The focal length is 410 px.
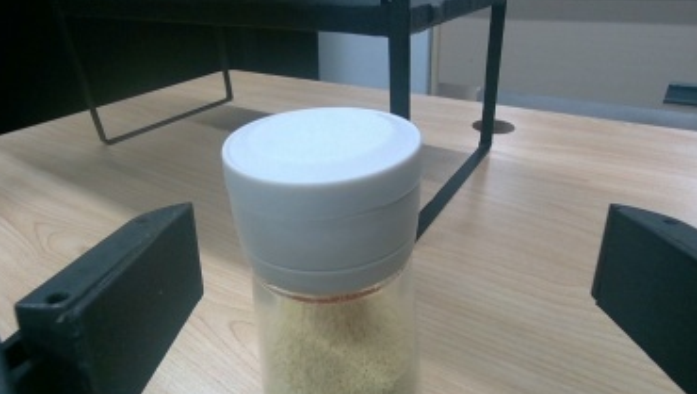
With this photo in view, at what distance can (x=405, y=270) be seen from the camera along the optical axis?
136 millimetres

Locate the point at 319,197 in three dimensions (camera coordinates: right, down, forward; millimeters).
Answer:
(-7, 0, 100)

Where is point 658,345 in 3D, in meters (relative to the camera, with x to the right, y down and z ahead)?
(0.061, 0.029, 0.078)

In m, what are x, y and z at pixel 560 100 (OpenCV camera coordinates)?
(0.719, -0.326, 1.358)

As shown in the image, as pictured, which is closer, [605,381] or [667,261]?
[667,261]

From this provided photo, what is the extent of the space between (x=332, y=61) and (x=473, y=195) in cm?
145.2

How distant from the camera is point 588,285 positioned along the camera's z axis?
0.269 meters

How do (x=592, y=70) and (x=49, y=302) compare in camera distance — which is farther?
(x=592, y=70)

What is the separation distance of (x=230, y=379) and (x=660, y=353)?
197mm

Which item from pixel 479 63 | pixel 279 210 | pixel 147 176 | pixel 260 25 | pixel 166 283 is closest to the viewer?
pixel 166 283

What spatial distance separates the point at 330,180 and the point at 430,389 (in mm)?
156

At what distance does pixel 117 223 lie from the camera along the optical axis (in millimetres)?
351

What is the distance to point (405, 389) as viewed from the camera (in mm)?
155

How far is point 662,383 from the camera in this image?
20.6 centimetres

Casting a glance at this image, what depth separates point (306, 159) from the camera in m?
0.108

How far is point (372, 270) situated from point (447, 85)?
1.601 metres

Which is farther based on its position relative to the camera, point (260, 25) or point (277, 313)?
point (260, 25)

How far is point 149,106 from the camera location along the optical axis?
0.632 meters

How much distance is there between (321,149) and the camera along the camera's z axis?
11.3 centimetres

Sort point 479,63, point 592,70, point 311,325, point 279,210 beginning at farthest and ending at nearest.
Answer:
1. point 479,63
2. point 592,70
3. point 311,325
4. point 279,210

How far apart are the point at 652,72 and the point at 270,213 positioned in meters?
1.460

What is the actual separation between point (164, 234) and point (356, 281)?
2.15 inches

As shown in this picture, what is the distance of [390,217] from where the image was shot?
110mm
